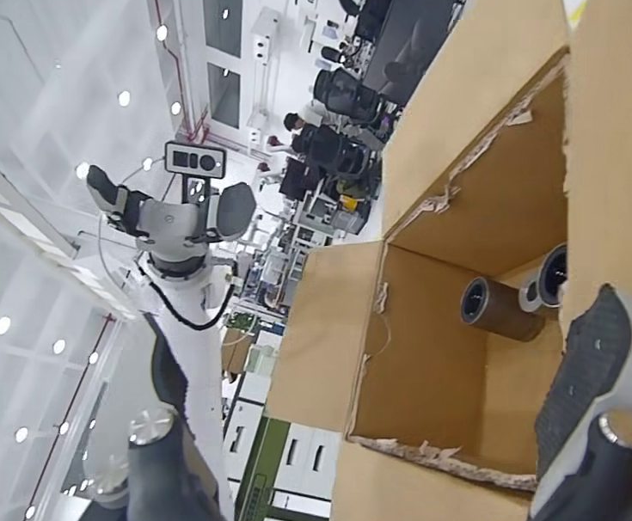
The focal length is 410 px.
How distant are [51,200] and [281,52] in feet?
12.291

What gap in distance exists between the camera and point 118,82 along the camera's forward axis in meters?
6.215

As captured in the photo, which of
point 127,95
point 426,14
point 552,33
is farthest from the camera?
point 127,95

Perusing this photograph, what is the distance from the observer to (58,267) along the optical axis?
625.5cm

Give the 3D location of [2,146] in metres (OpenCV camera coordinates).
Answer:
(-3.317, -1.199, 4.800)

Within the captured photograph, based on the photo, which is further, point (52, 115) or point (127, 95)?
point (127, 95)

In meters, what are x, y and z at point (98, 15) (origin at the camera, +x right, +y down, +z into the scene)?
(-2.619, -2.950, 5.404)

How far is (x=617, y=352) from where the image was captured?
71 mm

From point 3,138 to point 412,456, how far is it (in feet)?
19.020

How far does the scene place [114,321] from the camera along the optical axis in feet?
25.101

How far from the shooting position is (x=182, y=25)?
694.8 centimetres

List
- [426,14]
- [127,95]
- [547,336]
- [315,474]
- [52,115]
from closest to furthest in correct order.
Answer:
1. [547,336]
2. [315,474]
3. [426,14]
4. [52,115]
5. [127,95]

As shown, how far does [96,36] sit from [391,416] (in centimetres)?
638.5

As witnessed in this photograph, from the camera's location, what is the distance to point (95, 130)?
607.7 cm

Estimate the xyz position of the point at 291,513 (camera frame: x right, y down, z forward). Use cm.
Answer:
(-8.6, 74.3, 117.1)

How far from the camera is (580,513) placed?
0.054m

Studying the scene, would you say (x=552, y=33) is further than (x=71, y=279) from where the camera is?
No

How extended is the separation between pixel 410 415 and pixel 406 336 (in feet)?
0.286

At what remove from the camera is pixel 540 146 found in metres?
0.273

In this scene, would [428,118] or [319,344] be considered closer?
[428,118]

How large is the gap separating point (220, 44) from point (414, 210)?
774.5 centimetres

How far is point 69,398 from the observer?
6.865 m

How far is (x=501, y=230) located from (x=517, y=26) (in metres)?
0.193
